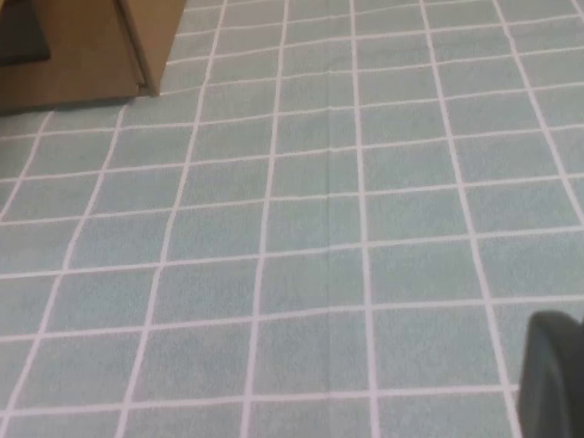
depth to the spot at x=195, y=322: 30.9 centimetres.
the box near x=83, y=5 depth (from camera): 42.2 centimetres.
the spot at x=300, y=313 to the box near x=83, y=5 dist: 23.6 centimetres.
